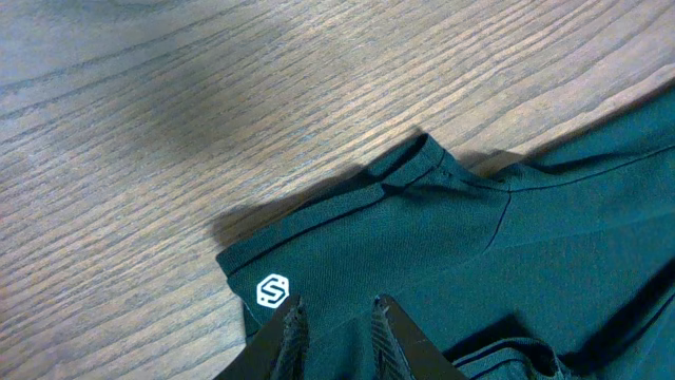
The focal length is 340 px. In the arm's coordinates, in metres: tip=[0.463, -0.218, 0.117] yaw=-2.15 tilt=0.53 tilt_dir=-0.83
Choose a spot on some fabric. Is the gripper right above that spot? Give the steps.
Fabric: at (521, 254)
Where the gripper would land: (311, 256)
Error right in the picture ≈ 0.145 m
Error up in the picture ≈ -0.002 m
Picture right, in the arm's axes = (cos(yaw), sin(yaw)) = (cos(-2.15), sin(-2.15)) = (-0.547, -0.837)
Picture up, in the arm's axes = (-sin(yaw), cos(yaw)) = (0.837, -0.547)
Move = error right × picture right + error up × picture up = 0.145 × (-0.547, -0.837) + (-0.002) × (0.837, -0.547) = (-0.081, -0.120) m
Goal = tip + move = (0.463, -0.218) + (-0.081, -0.120) = (0.382, -0.338) m
Distance to move = √((-0.081)² + (-0.120)²) = 0.145 m
Lined up (within 0.02 m)? 0.145 ≥ 0.02, so no
